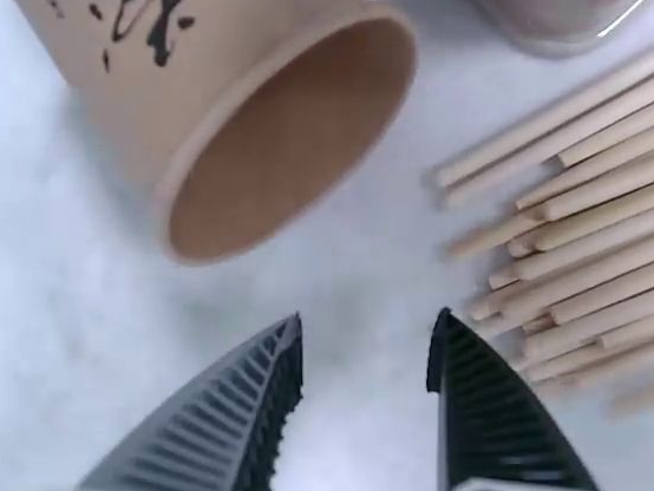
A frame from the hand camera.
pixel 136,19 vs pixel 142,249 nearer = pixel 136,19
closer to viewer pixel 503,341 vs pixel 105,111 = pixel 105,111
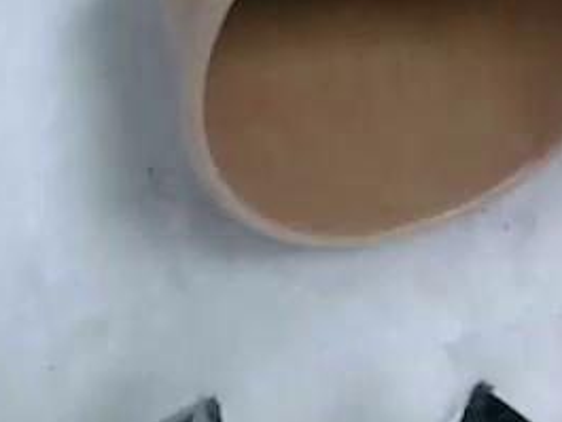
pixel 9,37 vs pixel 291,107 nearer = pixel 291,107
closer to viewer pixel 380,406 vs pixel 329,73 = pixel 380,406
